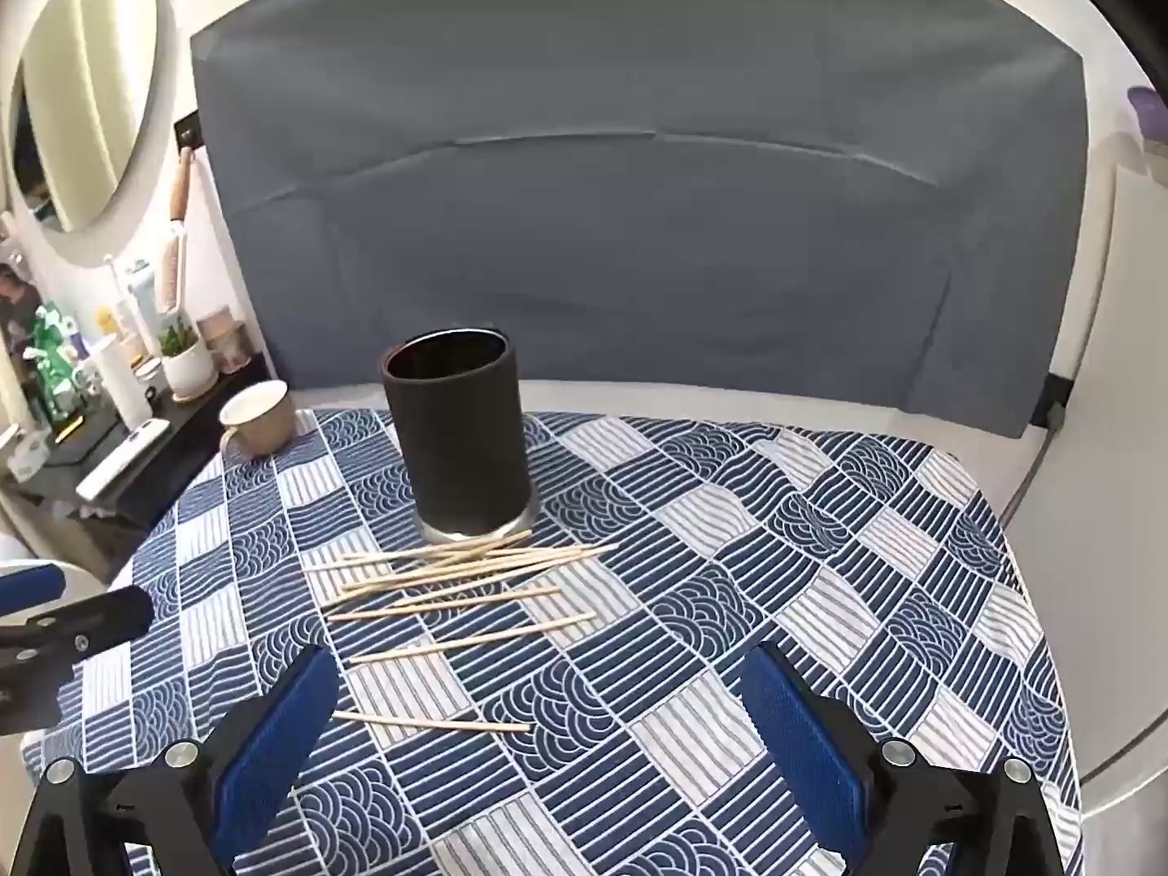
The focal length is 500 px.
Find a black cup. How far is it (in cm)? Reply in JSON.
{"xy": [451, 384], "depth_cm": 33.6}
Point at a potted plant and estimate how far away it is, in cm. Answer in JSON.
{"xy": [189, 362], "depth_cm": 57.6}
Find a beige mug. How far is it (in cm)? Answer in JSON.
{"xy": [256, 416], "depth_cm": 53.2}
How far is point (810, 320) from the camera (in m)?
0.488
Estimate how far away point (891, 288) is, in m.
0.425
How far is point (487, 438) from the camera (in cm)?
37.6
